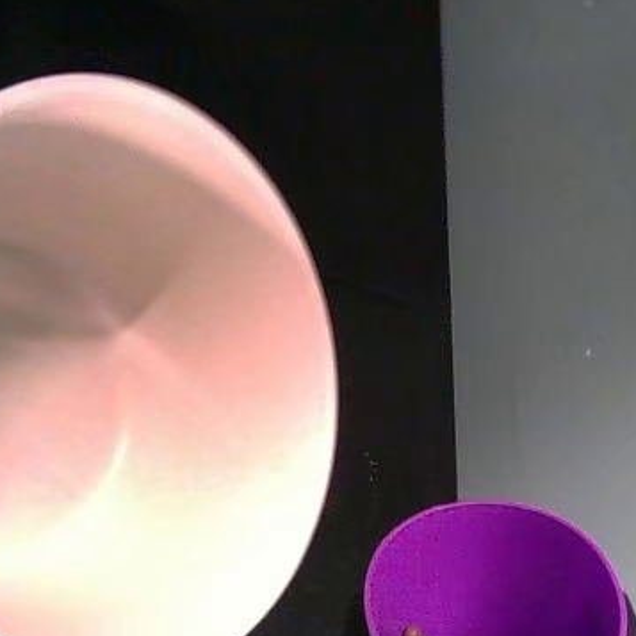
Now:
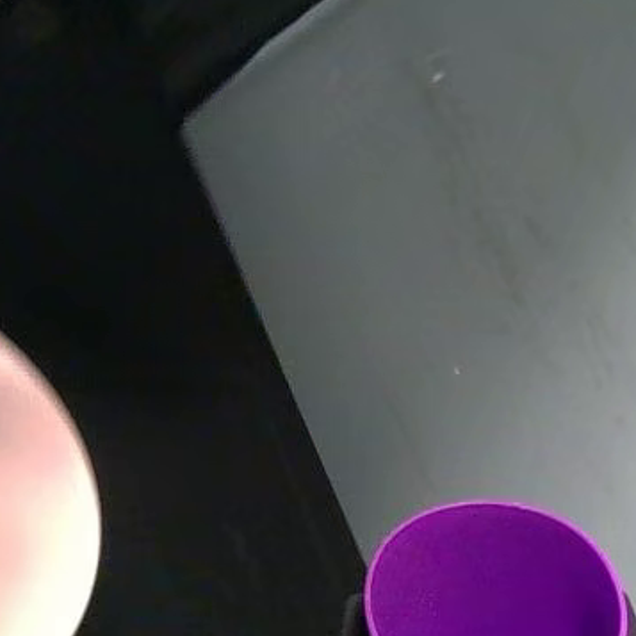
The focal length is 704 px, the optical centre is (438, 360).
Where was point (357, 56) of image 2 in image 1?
out of view
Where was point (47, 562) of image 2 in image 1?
[273, 492]
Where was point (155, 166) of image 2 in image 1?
[410, 52]
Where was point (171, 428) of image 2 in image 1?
[350, 338]
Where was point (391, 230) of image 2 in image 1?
[580, 187]
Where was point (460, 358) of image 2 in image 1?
[596, 343]
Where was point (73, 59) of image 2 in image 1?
out of view
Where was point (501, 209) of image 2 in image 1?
out of view
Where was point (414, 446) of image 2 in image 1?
[515, 406]
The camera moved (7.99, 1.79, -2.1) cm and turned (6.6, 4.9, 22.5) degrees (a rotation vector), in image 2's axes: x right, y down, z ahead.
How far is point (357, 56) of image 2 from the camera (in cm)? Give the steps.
Same point in image 1: out of view, so can't triangulate
Estimated depth ≈ 86.7 cm
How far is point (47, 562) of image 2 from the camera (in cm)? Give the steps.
Same point in image 1: (273, 492)
Lens distortion: small
With the camera's turn undone = (273, 492) rotated by (-6.6, -4.9, -22.5) degrees = (286, 649)
Disparity in x = 286 - 47 = 239 px
Pixels from centre = 286 - 438 = -152 px
Depth = (focal length * move right - pixels from centre * move ahead) / disparity = (704 * 7.99 - (-152) * (-2.1)) / 239 = (5624.96 - 319.2) / 239 = 5305.76 / 239 = 22.2 cm
